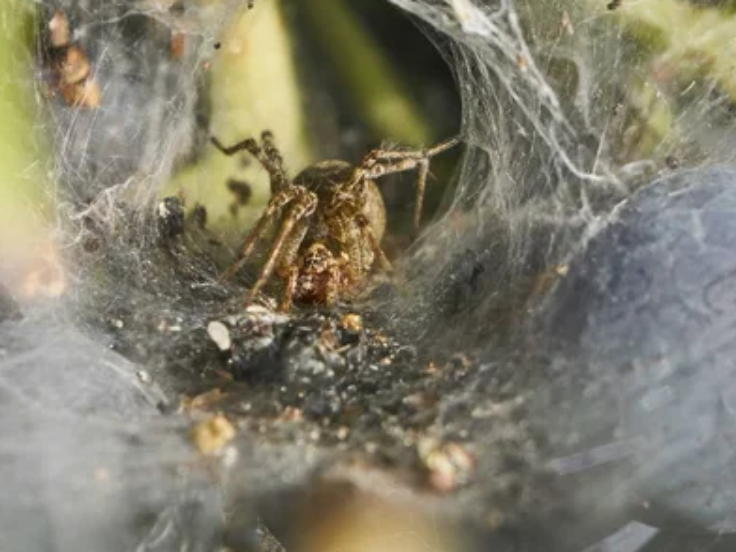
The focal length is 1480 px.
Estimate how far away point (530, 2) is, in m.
0.07
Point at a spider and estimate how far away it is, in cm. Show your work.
Position in the image: (325, 222)
Opposite edges: (246, 297), (459, 139)
Size in the image = √((459 - 246)² + (297 - 139)²) = 265 px
Physical size ≈ 1.5 cm
Distance from the camera = focal length × physical size / size in the image = 1480 × 1.5 / 265 = 8.4 cm
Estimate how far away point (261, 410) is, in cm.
6.6
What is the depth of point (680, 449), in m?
0.06
